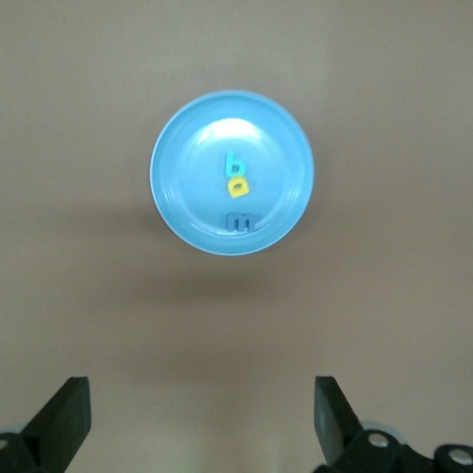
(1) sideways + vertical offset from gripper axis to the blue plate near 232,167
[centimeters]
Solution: right: 1.5 centimetres / up: 12.6 centimetres
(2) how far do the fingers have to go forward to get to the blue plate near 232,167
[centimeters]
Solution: 32.0 centimetres
